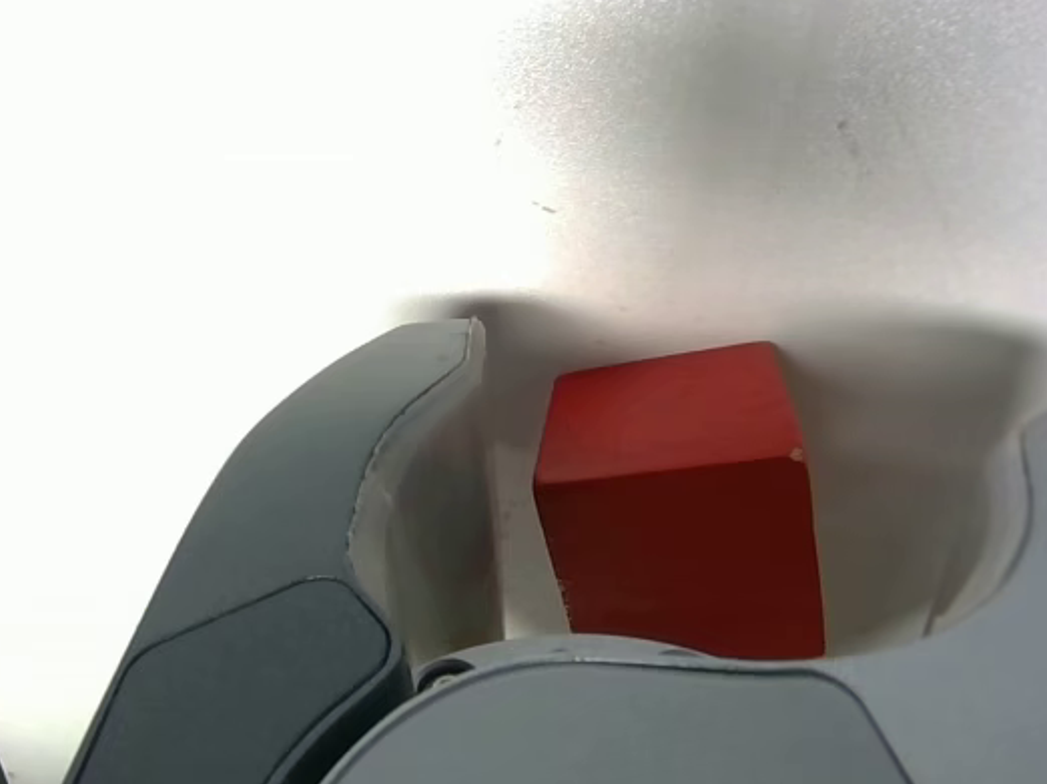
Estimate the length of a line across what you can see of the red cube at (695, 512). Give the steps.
Physical size ≈ 3.9 cm
Edge pixels: (544, 534), (808, 496)
Size in the image = sqrt((808 - 544)^2 + (534 - 496)^2) = 267 px
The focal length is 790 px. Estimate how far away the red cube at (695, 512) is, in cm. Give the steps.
Depth = focal length * physical size / size in the image = 790 * 3.9 / 267 = 11.5 cm
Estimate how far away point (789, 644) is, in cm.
12.4
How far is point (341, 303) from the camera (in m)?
0.154
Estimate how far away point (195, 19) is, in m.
0.133
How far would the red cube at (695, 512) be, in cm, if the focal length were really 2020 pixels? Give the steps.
Depth = focal length * physical size / size in the image = 2020 * 3.9 / 267 = 29.5 cm
